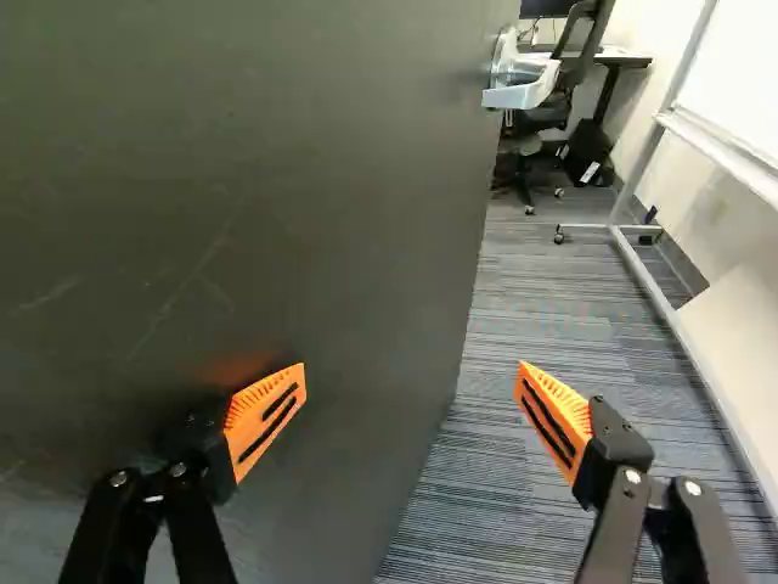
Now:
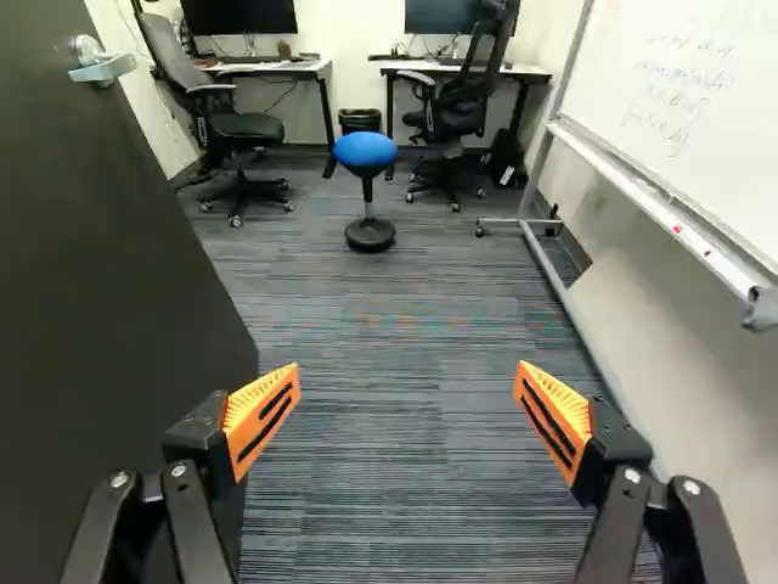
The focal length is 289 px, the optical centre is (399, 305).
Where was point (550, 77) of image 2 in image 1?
[649, 60]
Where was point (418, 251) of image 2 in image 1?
[488, 259]
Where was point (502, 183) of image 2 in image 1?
[583, 180]
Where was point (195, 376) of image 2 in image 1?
hidden
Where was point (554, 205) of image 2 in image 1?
[652, 207]
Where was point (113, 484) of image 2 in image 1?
on the gripper
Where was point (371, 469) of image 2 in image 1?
[448, 509]
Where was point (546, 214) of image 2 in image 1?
[640, 218]
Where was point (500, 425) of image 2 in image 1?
hidden
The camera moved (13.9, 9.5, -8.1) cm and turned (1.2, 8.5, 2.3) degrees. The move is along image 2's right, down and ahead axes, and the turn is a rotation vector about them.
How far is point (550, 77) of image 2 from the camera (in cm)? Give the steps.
Same point in image 1: (649, 60)
Lens distortion: too large to triangulate
Estimated depth ~ 202.0 cm
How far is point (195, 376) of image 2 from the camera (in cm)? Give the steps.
Same point in image 1: hidden, so can't triangulate
Estimated depth ~ 72.8 cm
